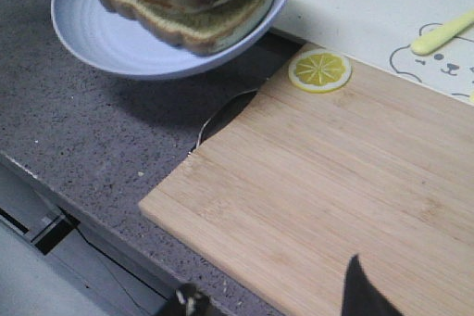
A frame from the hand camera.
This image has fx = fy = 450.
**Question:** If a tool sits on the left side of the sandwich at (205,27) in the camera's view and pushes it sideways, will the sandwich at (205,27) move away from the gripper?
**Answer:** no

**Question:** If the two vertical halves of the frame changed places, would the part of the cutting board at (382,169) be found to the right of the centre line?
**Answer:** no

